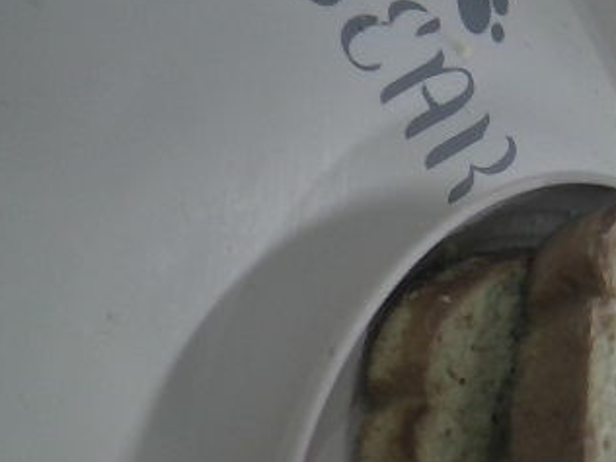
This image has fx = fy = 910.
which is deeper point [151, 6] or point [503, 96]
Point [503, 96]
how far is point [503, 96] from point [86, 264] in real life
Use centimetres.
13.4 centimeters
I need to know: is point [131, 162] over 12 centimeters from the camera? Answer yes or no.
Yes
Can you tell how far point [579, 283] is from the camera (centimetres)?
20.9 centimeters
I want to know how far point [16, 427] is from the camera. Use centimetres.
17.4 centimeters
Find the distance between point [572, 449] and point [16, 427]. Use centimetres.
11.5 centimeters
What's the 3D distance point [579, 283] to point [131, 162] (centimetres)?
10.3 centimeters
Depth of point [572, 449] from the viewer (centimetres)?
19.2 centimeters
